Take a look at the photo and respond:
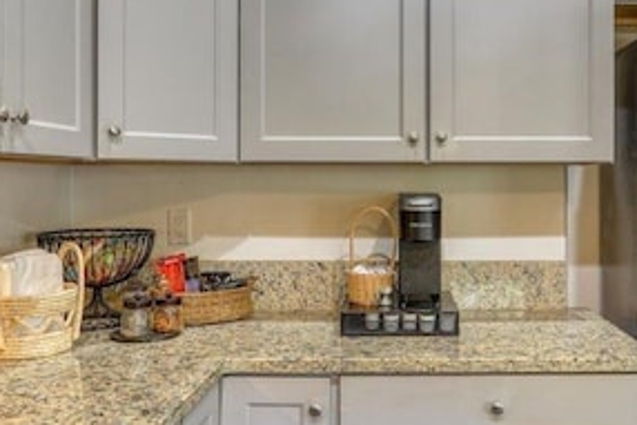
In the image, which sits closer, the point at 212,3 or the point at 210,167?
the point at 212,3

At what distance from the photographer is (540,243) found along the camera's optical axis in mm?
2075

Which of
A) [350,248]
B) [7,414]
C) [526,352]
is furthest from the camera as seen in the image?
[350,248]

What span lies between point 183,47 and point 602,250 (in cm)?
143

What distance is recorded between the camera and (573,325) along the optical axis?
71.8 inches

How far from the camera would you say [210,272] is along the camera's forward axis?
219cm

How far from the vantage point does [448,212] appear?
2.12m

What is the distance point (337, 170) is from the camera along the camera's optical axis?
2.17 m

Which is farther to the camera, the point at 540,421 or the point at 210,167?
the point at 210,167

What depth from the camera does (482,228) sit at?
210cm

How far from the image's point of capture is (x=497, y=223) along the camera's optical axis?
2096 mm

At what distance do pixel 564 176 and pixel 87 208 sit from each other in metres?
1.59

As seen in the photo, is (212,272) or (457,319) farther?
(212,272)

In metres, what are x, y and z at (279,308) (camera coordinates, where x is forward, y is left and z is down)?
(2.20, 0.11, 0.31)

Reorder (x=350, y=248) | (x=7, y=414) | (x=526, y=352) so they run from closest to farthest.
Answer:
1. (x=7, y=414)
2. (x=526, y=352)
3. (x=350, y=248)

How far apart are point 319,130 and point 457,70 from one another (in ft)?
1.39

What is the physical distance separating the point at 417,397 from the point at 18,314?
99cm

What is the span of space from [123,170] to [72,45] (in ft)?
2.34

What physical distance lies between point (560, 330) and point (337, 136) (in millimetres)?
835

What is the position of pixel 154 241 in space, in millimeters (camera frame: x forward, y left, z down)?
(2199, 507, 88)

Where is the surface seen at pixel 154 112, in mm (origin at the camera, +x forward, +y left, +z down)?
(1781, 416, -267)

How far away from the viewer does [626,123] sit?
5.92 feet

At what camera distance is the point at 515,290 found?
2.08 meters
